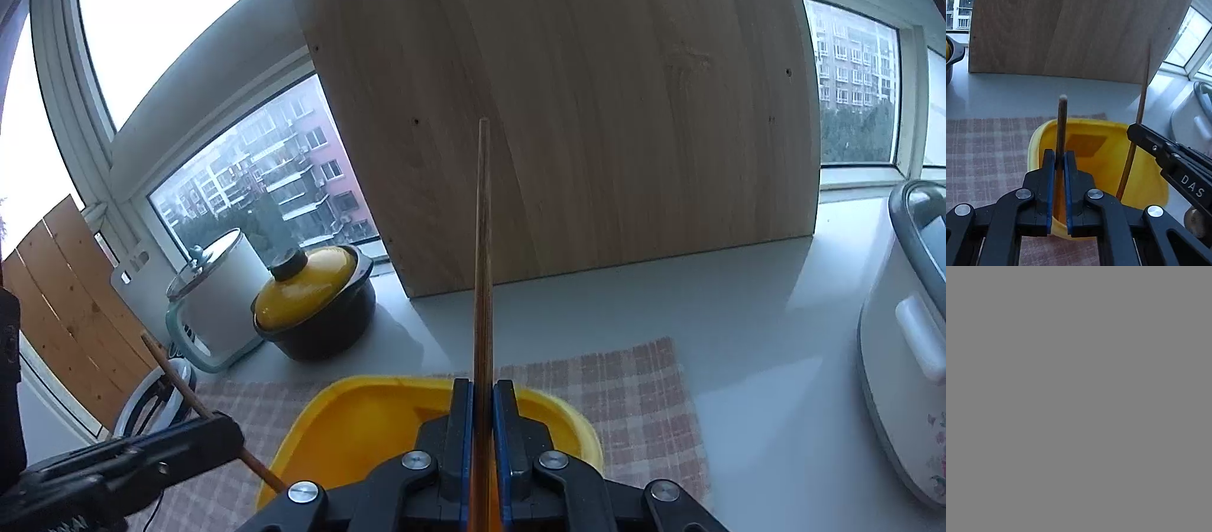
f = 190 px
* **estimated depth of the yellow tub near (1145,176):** 21.5 cm
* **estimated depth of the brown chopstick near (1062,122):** 11.2 cm
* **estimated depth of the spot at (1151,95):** 56.6 cm
